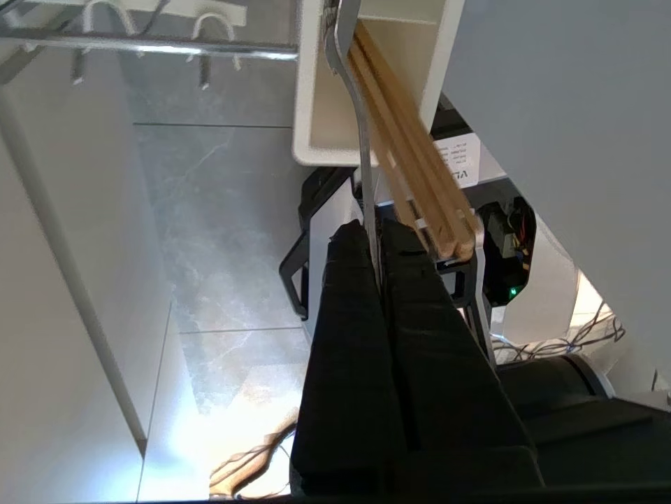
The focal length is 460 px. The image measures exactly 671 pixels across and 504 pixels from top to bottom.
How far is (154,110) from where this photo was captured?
776 mm

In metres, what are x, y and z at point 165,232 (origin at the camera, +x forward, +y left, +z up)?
(0.974, 0.368, 0.043)

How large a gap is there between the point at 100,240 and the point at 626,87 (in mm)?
589

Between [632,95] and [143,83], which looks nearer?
[632,95]

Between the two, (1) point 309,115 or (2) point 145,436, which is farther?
(2) point 145,436

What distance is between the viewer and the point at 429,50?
0.805 ft

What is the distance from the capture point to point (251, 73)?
0.76 meters

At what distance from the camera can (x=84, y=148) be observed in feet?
1.80

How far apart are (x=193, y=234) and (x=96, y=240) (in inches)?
16.42

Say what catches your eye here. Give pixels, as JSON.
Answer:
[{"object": "metal spoon", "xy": [361, 133]}]

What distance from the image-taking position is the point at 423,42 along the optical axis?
24.7 centimetres

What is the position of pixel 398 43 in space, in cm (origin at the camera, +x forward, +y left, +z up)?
(26.0, -3.6, 12.0)

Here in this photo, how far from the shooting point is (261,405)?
155.4cm

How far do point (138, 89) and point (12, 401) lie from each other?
548 millimetres

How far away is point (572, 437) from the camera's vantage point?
1.357ft

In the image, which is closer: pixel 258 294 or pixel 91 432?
pixel 91 432

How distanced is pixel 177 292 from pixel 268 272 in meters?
0.23

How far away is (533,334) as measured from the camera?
995 millimetres
